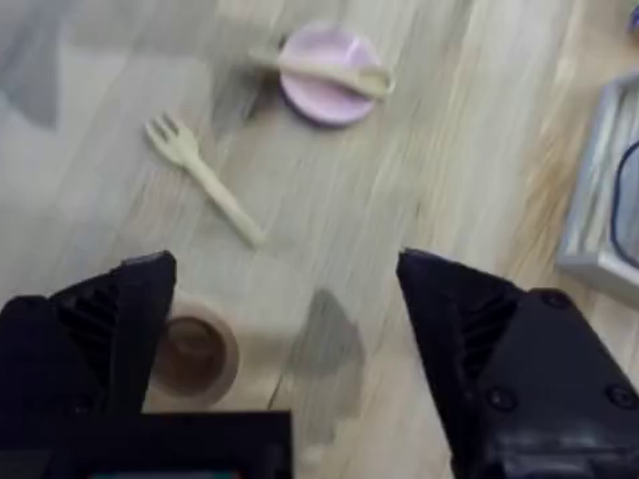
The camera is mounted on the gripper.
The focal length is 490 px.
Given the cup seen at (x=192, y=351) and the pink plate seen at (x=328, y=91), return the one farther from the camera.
The pink plate
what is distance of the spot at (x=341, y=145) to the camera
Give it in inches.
Around 14.2 inches
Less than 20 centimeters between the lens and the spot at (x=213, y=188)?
No
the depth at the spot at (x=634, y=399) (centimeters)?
Around 13.5 centimeters
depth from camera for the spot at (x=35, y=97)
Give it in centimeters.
Around 30.1 centimeters
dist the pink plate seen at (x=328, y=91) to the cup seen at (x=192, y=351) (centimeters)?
Around 20.6 centimeters
